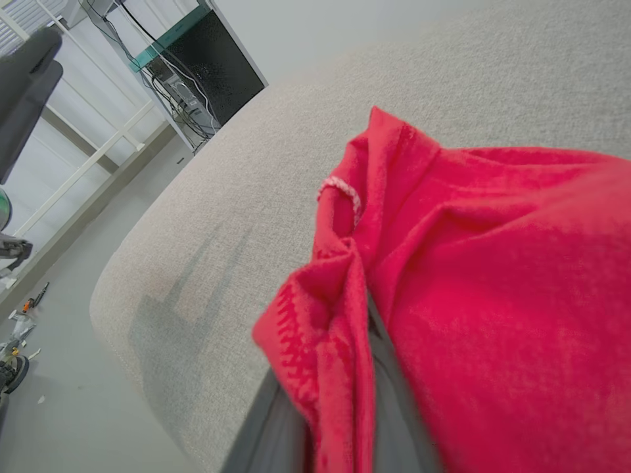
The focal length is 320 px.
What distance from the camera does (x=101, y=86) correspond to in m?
1.857

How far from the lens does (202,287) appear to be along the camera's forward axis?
0.257 meters

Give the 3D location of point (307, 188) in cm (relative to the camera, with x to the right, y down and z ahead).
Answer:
(-0.6, -3.6, 25.2)

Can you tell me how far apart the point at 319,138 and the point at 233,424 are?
0.239 metres

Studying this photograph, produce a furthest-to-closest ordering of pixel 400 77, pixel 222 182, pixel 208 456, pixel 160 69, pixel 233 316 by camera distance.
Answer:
pixel 160 69 → pixel 222 182 → pixel 400 77 → pixel 233 316 → pixel 208 456

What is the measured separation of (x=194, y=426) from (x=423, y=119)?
0.809 feet

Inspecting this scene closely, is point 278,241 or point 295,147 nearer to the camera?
point 278,241

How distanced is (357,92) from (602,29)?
7.69 inches

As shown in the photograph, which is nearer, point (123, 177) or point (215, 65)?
point (215, 65)

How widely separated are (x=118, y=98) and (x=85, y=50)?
260 mm

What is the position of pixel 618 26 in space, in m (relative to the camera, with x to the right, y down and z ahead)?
(0.181, -0.126, 0.186)

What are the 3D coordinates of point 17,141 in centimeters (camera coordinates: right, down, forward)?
(-14.3, -4.5, 16.0)

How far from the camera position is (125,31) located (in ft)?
4.513

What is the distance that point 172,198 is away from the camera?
0.452 meters

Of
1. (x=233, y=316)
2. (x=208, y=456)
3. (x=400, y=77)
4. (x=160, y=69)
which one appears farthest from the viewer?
(x=160, y=69)

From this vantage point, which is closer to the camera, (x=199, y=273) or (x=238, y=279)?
(x=238, y=279)

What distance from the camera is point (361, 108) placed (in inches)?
11.72

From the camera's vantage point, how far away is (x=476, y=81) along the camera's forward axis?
0.226 m

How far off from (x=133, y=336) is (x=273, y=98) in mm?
397

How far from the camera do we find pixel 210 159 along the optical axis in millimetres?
474

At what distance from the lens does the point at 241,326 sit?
20.3 centimetres

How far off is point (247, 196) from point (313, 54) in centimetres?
69.4

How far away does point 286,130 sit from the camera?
37.2 centimetres
